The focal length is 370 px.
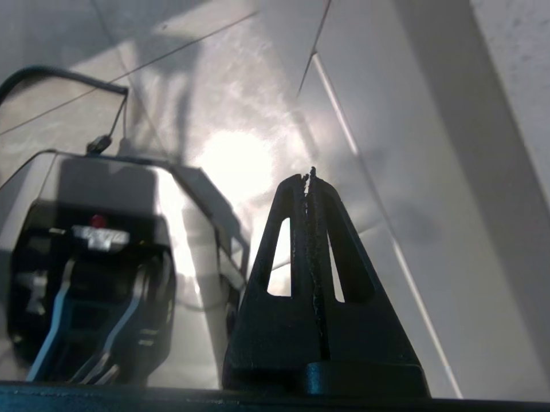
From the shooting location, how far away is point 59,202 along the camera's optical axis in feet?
2.272

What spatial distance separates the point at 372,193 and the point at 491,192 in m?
0.296

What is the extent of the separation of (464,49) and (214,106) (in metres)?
0.799

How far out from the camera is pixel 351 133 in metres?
0.497

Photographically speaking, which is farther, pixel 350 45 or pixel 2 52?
pixel 2 52

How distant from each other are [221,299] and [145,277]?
164 millimetres

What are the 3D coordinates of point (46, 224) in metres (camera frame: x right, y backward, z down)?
(-0.453, -0.715, 0.035)

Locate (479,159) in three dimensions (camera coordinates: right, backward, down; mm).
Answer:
(122, -224, -28)

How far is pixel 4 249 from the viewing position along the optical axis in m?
0.707

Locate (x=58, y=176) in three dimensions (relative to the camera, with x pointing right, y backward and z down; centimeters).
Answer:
(-41.2, -68.9, -5.6)

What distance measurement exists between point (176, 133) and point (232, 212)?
24.6cm

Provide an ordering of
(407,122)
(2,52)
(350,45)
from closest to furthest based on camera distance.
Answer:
(407,122) → (350,45) → (2,52)

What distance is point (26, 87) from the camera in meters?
0.915

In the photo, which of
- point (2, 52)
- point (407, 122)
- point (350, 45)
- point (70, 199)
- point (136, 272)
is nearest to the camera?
point (407, 122)

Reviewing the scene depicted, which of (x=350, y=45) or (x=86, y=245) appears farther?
(x=86, y=245)

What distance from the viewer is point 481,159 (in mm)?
222

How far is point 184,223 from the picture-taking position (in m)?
0.700

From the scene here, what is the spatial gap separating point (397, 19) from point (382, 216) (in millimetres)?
323

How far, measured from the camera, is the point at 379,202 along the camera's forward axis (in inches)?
20.08

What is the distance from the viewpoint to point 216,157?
939 millimetres

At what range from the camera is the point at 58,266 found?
0.760 meters

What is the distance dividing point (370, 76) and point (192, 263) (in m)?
0.496

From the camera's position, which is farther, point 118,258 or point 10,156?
point 10,156
